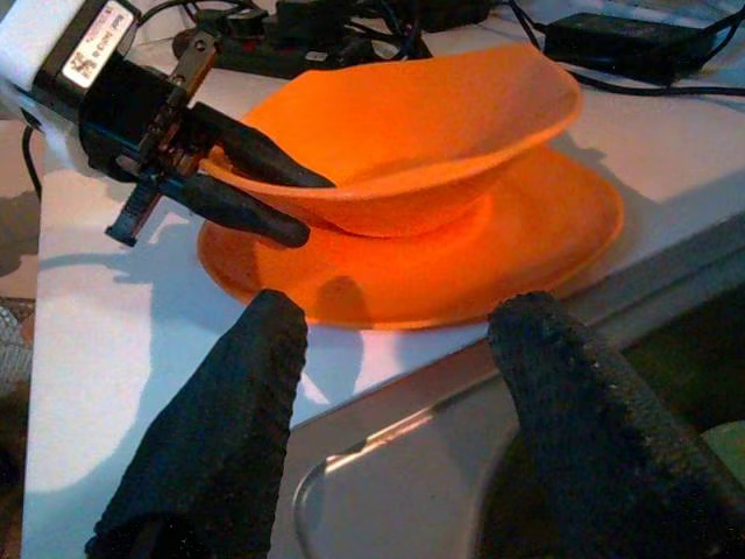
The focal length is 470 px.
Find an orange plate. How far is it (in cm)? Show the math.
Location: (547, 218)
Edge pixels: (234, 295), (621, 207)
Size in the image = √((621 − 234)² + (295 − 207)²) = 397 px
Real size ≈ 20.2 cm
Distance = focal length × real size ÷ size in the image = 470 × 20.2 ÷ 397 = 23.9 cm
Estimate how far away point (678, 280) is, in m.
0.23
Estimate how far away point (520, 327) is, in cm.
9.1
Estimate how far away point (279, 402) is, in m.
0.08
